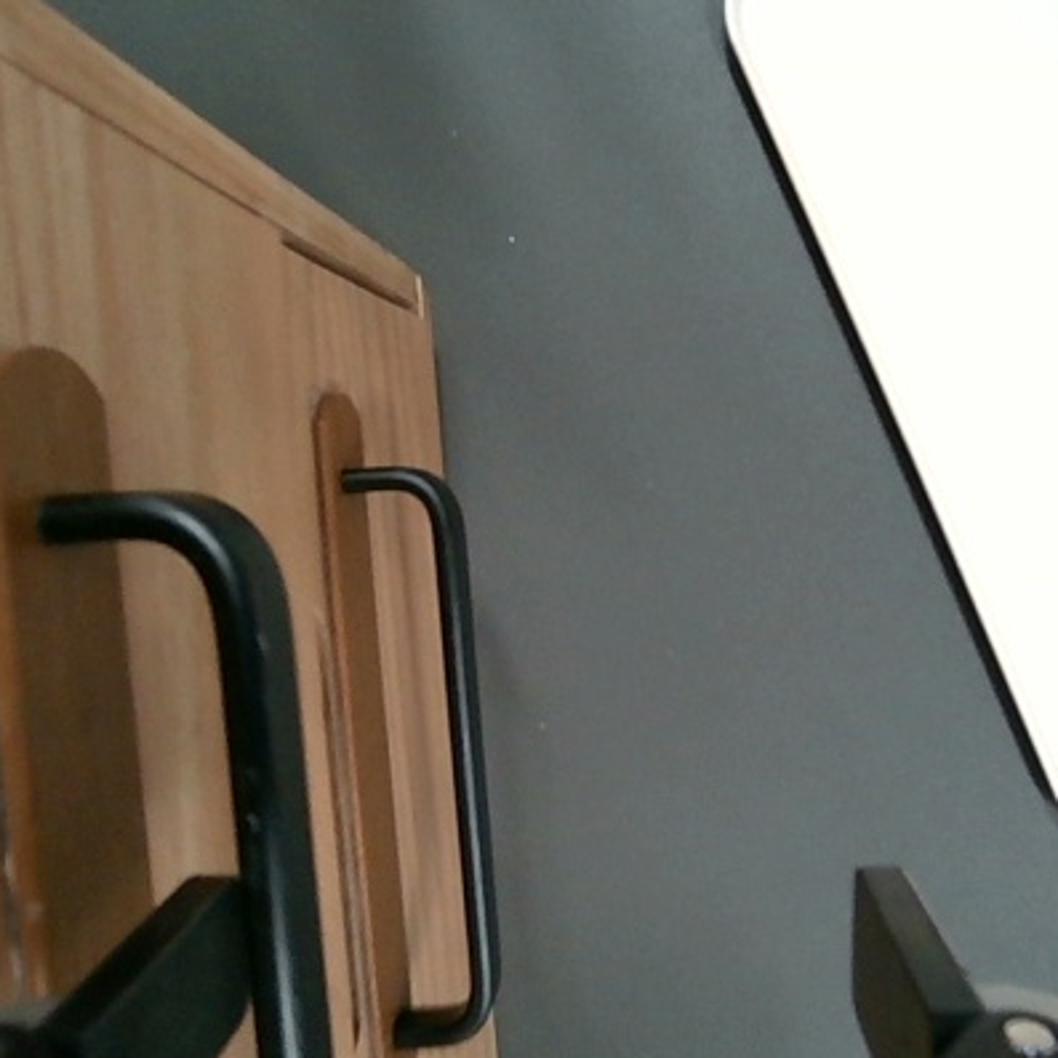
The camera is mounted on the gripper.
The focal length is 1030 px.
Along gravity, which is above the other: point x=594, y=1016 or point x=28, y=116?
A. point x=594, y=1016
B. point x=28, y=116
B
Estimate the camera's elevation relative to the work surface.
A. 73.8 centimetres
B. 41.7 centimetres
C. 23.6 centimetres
B
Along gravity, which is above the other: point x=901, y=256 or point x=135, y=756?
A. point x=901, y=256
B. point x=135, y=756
B
